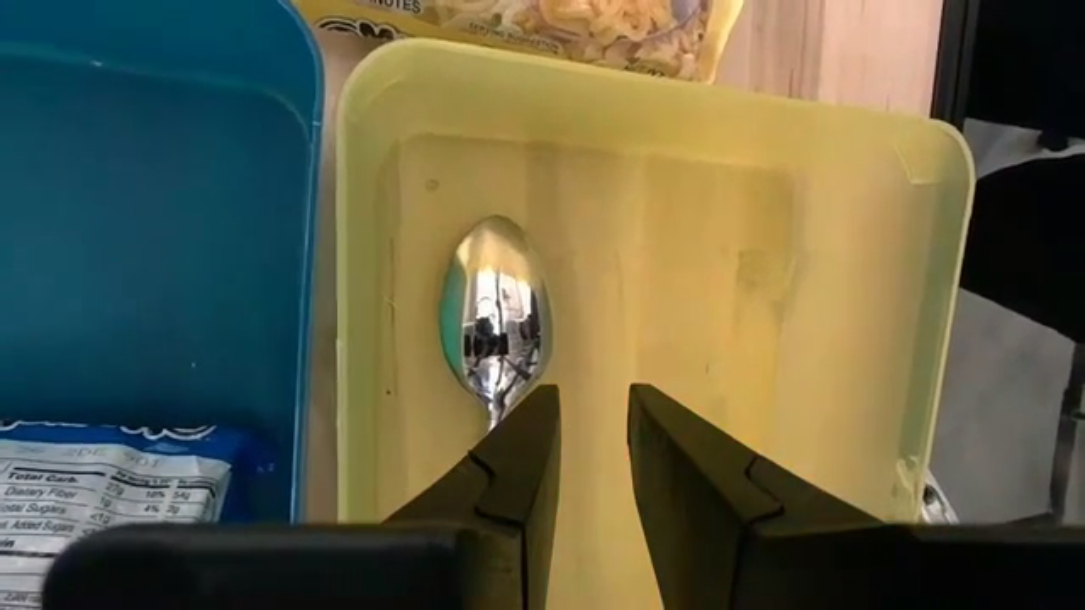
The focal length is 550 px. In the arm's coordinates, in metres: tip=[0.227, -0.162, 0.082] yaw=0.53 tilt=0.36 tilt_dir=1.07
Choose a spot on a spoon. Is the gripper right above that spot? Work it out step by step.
Spoon: pixel (494, 331)
Spot straight below the gripper: (509, 334)
Gap right in the image ≈ -0.005 m
Gap up in the image ≈ 0.002 m
Image right, in the arm's axes = (cos(yaw), sin(yaw)) = (cos(0.53), sin(0.53)) = (0.863, 0.506)
Image up, in the arm's axes = (-sin(yaw), cos(yaw)) = (-0.506, 0.863)
Move = gap right × image right + gap up × image up = -0.005 × (0.863, 0.506) + 0.002 × (-0.506, 0.863) = (-0.005, -0.001) m
New position = tip + move = (0.227, -0.162) + (-0.005, -0.001) = (0.222, -0.163) m
Distance to move = √((-0.005)² + (-0.001)²) = 0.005 m
Lined up (within 0.02 m)? 0.005 < 0.02, so yes
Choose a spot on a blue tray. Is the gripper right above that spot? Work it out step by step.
Blue tray: pixel (153, 221)
Spot straight below the gripper: (509, 334)
Gap right in the image ≈ -0.104 m
Gap up in the image ≈ 0.038 m
Image right, in the arm's axes = (cos(yaw), sin(yaw)) = (cos(0.53), sin(0.53)) = (0.863, 0.506)
Image up, in the arm's axes = (-sin(yaw), cos(yaw)) = (-0.506, 0.863)
Move = gap right × image right + gap up × image up = -0.104 × (0.863, 0.506) + 0.038 × (-0.506, 0.863) = (-0.109, -0.020) m
New position = tip + move = (0.227, -0.162) + (-0.109, -0.020) = (0.118, -0.182) m
Distance to move = √((-0.109)² + (-0.020)²) = 0.111 m
Lined up (within 0.02 m)? 0.111 ≥ 0.02, so no
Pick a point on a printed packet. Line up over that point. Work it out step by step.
Printed packet: pixel (102, 483)
Spot straight below the gripper: (509, 334)
Gap right in the image ≈ -0.113 m
Gap up in the image ≈ -0.031 m
Image right, in the arm's axes = (cos(yaw), sin(yaw)) = (cos(0.53), sin(0.53)) = (0.863, 0.506)
Image up, in the arm's axes = (-sin(yaw), cos(yaw)) = (-0.506, 0.863)
Move = gap right × image right + gap up × image up = -0.113 × (0.863, 0.506) + (-0.031) × (-0.506, 0.863) = (-0.082, -0.084) m
New position = tip + move = (0.227, -0.162) + (-0.082, -0.084) = (0.145, -0.246) m
Distance to move = √((-0.082)² + (-0.084)²) = 0.117 m
Lined up to begin with (within 0.02 m)? 0.117 ≥ 0.02, so no
